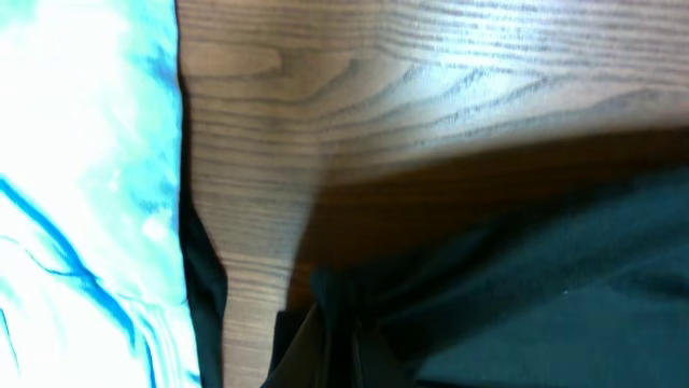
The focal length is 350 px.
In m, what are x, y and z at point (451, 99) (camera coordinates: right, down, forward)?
(0.054, -0.049, 0.180)

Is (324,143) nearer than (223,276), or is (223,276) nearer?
(324,143)

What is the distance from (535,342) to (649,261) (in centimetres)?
7.9

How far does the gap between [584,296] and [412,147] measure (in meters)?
0.135

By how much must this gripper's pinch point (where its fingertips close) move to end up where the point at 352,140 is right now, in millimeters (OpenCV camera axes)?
(5, -63, 97)

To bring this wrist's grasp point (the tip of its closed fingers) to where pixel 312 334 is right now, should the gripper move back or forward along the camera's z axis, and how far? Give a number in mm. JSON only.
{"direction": "back", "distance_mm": 22}

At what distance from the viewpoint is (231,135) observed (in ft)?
0.648

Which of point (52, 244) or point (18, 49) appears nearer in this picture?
point (18, 49)

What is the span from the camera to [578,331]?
0.702 ft

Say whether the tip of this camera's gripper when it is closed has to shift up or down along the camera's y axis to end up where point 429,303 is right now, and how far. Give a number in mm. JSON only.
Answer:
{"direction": "down", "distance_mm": 34}

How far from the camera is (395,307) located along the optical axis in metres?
0.221

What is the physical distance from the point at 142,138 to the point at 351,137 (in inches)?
4.25

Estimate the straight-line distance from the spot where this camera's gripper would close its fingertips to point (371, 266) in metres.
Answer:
0.124

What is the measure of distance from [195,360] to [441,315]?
17.1 cm

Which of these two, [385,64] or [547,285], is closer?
[385,64]

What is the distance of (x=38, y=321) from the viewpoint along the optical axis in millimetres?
221

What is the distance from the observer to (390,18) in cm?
17.0

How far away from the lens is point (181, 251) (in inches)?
7.86

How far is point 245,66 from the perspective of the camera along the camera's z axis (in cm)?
18.3

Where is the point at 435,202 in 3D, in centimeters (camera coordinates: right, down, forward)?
(5.1, 0.4, 20.0)

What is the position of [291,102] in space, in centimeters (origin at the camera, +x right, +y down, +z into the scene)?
(-2.9, -4.9, 18.8)

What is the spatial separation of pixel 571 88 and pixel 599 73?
1.4 cm

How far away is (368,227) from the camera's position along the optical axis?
0.688ft

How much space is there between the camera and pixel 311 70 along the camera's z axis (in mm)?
181

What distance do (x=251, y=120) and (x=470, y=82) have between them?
118 millimetres
